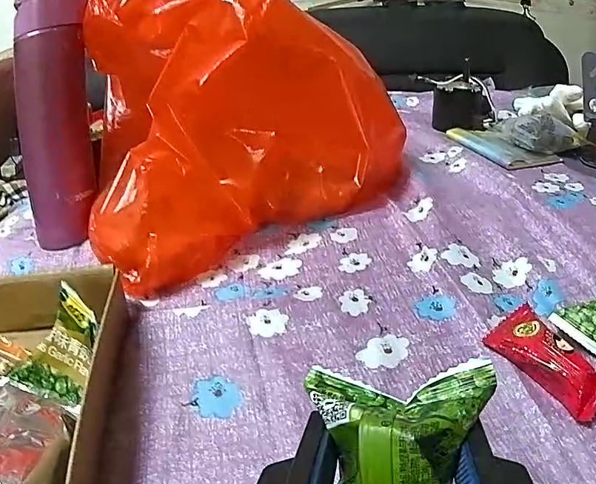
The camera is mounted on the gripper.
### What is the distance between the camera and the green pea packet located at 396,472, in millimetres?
87

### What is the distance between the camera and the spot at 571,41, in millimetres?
1466

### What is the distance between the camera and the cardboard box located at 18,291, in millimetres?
243

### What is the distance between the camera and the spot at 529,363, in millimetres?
187

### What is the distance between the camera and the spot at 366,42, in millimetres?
1377

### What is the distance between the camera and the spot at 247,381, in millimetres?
212

